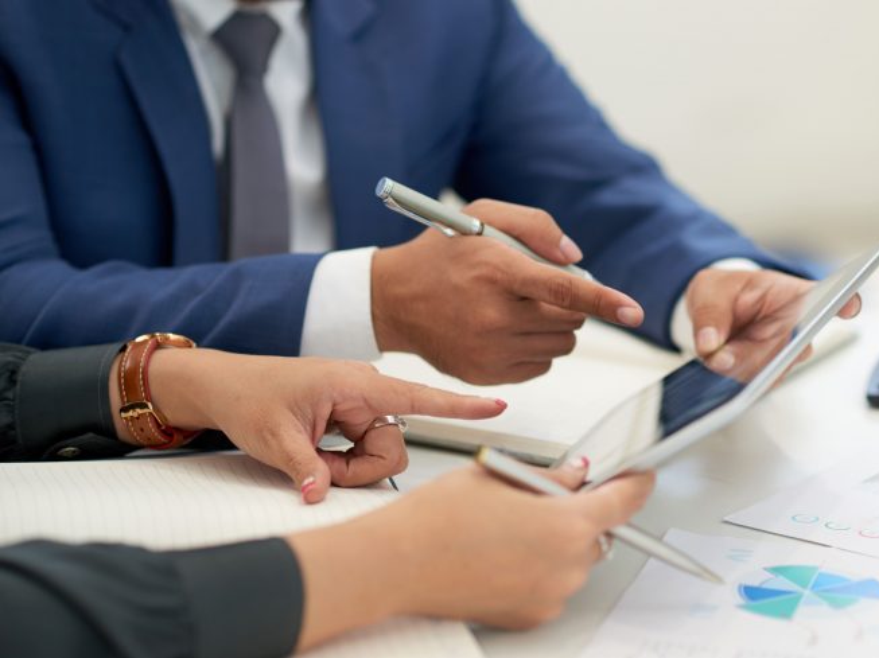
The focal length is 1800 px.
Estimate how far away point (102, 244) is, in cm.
139.2
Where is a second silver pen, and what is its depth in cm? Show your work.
Location: (617, 533)
Endpoints: (479, 452), (722, 581)
Size in pixels = sqrt((722 - 479)**2 + (581 - 452)**2) = 275 px
Actual size ~ 13.7 cm
Depth = focal length * actual size / size in pixels = 1800 * 13.7 / 275 = 89.7 cm
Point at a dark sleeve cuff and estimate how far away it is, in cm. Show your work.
Location: (66, 405)
Endpoints: (55, 456), (78, 349)
Size in pixels = sqrt((78 - 55)**2 + (456 - 349)**2) = 109 px
Actual size ~ 6.6 cm
Depth = focal length * actual size / size in pixels = 1800 * 6.6 / 109 = 109.0 cm
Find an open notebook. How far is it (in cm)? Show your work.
Location: (560, 392)
Endpoints: (411, 424), (851, 331)
Size in pixels = sqrt((851 - 411)**2 + (424 - 331)**2) = 450 px
Actual size ~ 30.5 cm
Depth = focal length * actual size / size in pixels = 1800 * 30.5 / 450 = 122.0 cm
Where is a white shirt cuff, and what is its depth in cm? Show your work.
Location: (341, 308)
Endpoints: (337, 358), (346, 249)
Size in pixels = sqrt((346 - 337)**2 + (358 - 249)**2) = 109 px
Actual size ~ 7.1 cm
Depth = focal length * actual size / size in pixels = 1800 * 7.1 / 109 = 117.2 cm
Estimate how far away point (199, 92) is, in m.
1.40
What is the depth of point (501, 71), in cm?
158.7
